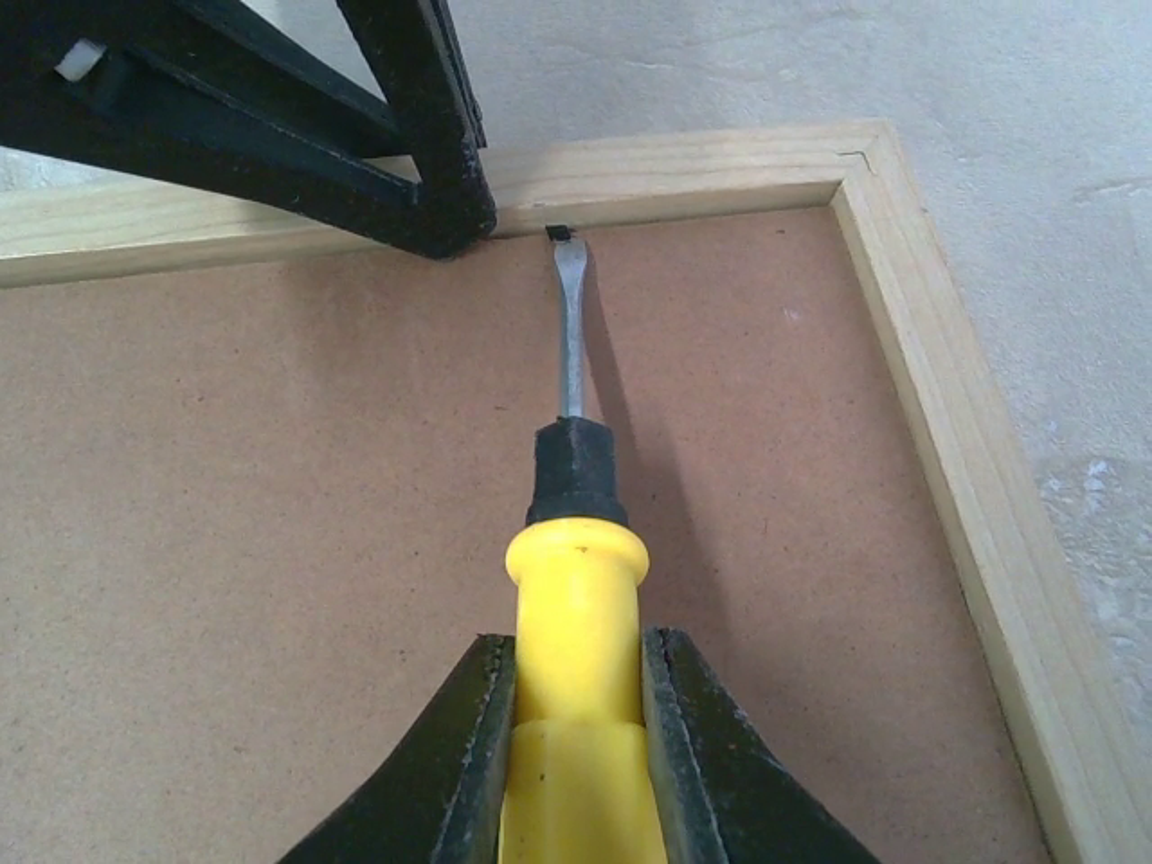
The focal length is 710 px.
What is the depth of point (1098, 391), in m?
0.143
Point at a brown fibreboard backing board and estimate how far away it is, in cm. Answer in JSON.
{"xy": [270, 459], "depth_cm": 12.5}
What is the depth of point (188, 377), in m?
0.130
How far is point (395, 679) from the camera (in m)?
0.114
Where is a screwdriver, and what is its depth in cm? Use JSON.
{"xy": [578, 792], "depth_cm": 7.3}
